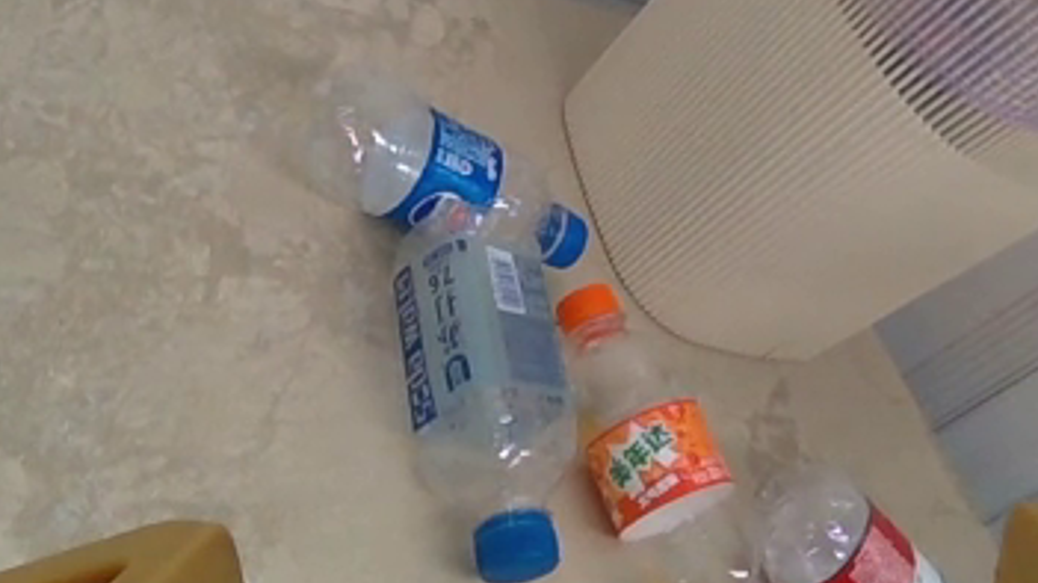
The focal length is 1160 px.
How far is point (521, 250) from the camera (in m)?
0.528
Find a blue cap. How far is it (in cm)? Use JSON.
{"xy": [516, 546], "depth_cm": 43.7}
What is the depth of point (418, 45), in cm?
67.0
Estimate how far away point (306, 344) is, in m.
0.478
